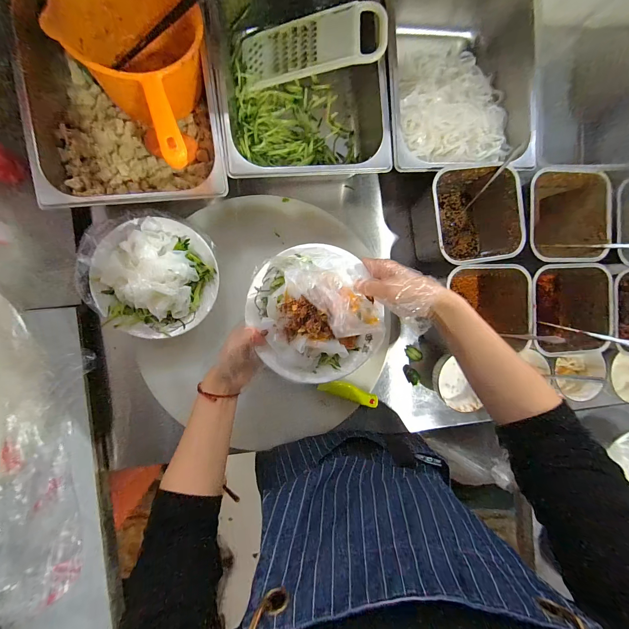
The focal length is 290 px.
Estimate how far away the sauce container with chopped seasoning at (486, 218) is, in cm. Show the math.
Edges: (478, 167), (478, 263)
Actual span ≈ 17.4 cm
Span in pixels = 263 - 167 = 96 px
Depth = focal length · actual span / span in pixels = 290 · 17.4 / 96 = 52.6 cm
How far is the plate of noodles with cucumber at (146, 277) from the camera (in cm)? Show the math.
Edges: (88, 277), (219, 277)
Actual span ≈ 19.9 cm
Span in pixels = 219 - 88 = 131 px
Depth = focal length · actual span / span in pixels = 290 · 19.9 / 131 = 44.1 cm
